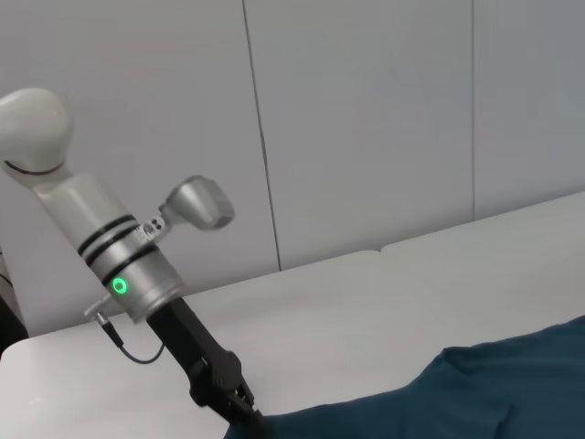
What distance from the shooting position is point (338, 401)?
585 millimetres

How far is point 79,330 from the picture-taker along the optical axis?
0.797 m

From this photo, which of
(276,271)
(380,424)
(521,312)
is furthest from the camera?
(276,271)

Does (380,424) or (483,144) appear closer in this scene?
(380,424)

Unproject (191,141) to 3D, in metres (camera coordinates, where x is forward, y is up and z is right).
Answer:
(0.795, 0.114, -0.153)

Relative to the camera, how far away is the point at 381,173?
91.3 centimetres

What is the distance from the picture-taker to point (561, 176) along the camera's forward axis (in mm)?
1042

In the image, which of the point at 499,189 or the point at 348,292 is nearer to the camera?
the point at 348,292

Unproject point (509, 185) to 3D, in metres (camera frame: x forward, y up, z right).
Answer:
(1.008, 0.065, 0.382)

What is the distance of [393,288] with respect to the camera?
2.628 feet

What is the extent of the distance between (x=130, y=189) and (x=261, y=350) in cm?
30.0

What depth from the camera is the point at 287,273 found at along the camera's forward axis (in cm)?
89.1

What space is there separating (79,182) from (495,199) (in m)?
0.754

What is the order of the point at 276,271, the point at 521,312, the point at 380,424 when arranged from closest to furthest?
the point at 380,424
the point at 521,312
the point at 276,271

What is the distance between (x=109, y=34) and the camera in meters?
0.714

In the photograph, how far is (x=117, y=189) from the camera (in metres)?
0.786

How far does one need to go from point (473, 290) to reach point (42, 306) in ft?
2.019

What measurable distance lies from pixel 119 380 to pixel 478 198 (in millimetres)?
670

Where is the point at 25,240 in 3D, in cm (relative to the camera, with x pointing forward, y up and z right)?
(77.2, -2.8, -37.7)

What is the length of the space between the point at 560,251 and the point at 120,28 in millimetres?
701

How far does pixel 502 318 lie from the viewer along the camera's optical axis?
695mm

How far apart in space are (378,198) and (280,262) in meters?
0.198

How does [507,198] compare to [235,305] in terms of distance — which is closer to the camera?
[235,305]
